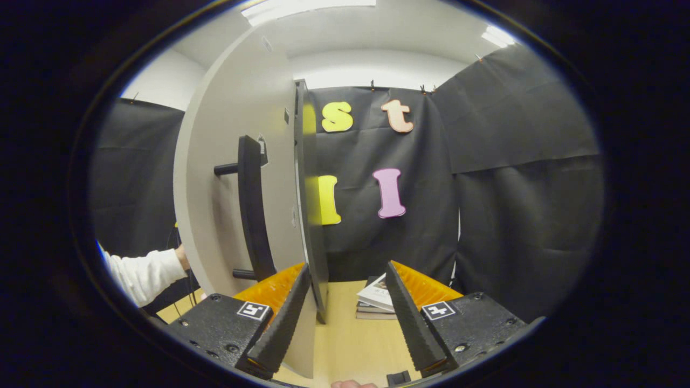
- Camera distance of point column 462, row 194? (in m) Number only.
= 0.85
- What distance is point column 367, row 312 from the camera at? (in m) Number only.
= 0.53
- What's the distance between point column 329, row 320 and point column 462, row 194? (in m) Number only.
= 1.00
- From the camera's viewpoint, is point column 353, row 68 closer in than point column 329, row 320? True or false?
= false
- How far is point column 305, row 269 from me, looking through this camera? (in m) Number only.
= 0.14
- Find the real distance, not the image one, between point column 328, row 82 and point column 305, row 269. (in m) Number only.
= 1.37
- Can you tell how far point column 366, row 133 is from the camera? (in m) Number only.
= 0.98
